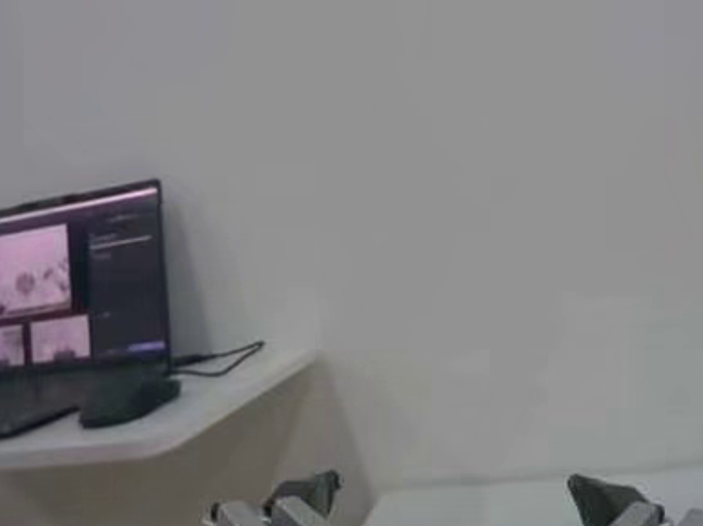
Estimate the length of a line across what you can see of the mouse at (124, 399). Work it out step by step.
Real size: about 9.5 cm
Edge pixels: (81, 412), (179, 384)
Size in pixels = sqrt((179 - 81)^2 + (412 - 384)^2) = 102 px
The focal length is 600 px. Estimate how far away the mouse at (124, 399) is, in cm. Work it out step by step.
Distance = focal length * real size / size in pixels = 600 * 9.5 / 102 = 55.9 cm
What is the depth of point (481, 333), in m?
0.773
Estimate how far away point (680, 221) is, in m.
0.705
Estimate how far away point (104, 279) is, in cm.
81.1
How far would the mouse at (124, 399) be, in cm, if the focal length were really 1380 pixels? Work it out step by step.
Distance = focal length * real size / size in pixels = 1380 * 9.5 / 102 = 128.5 cm
